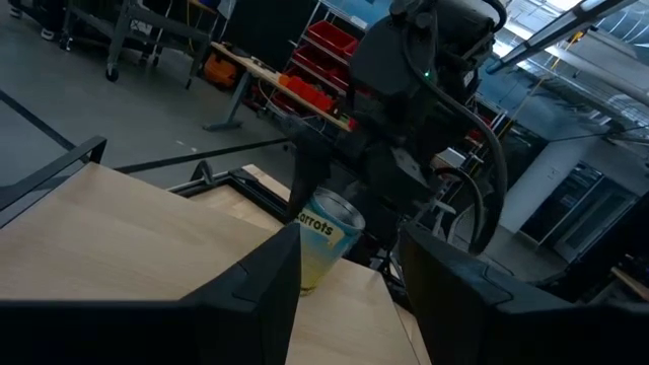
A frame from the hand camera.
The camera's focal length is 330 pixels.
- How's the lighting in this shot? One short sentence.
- It's fairly dim overall, with brighter light near the ceiling at the top right.
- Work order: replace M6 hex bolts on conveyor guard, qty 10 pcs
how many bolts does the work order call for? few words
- 10 pcs
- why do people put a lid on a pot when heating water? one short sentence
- The lid traps heat and steam, so the water boils sooner.
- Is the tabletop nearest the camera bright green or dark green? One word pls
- Neither
- Does the can at column 323, row 241 appear on the left or right relative to the tool tip?
- Left.
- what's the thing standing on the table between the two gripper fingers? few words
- a can labelled carrots
